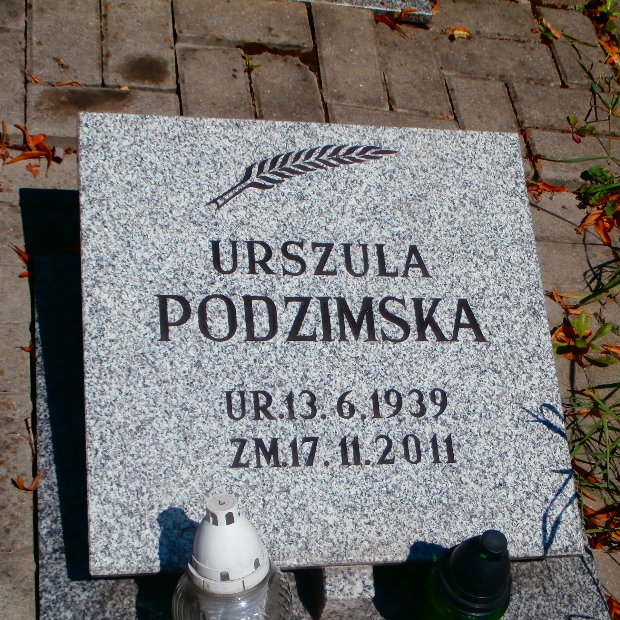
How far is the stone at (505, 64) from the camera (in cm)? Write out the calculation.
Edge pixels: (437, 53), (554, 64)
Real size ~ 18.7 cm
Size in the image = sqrt((554 - 437)**2 + (64 - 53)**2) = 118 px
Focal length ~ 1310 px
Distance from the camera = focal length * real size / size in the image = 1310 * 18.7 / 118 = 207.6 cm
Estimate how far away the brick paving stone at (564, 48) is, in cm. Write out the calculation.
Edge pixels: (554, 8), (587, 88)
Real size ~ 14.2 cm
Size in the image = sqrt((587 - 554)**2 + (88 - 8)**2) = 87 px
Distance from the camera = focal length * real size / size in the image = 1310 * 14.2 / 87 = 213.8 cm
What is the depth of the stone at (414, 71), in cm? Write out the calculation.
Edge pixels: (377, 24), (452, 119)
Real size ~ 18.5 cm
Size in the image = sqrt((452 - 377)**2 + (119 - 24)**2) = 121 px
Distance from the camera = focal length * real size / size in the image = 1310 * 18.5 / 121 = 200.3 cm
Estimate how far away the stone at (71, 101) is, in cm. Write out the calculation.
Edge pixels: (27, 105), (179, 113)
Real size ~ 20.4 cm
Size in the image = sqrt((179 - 27)**2 + (113 - 105)**2) = 152 px
Distance from the camera = focal length * real size / size in the image = 1310 * 20.4 / 152 = 175.8 cm
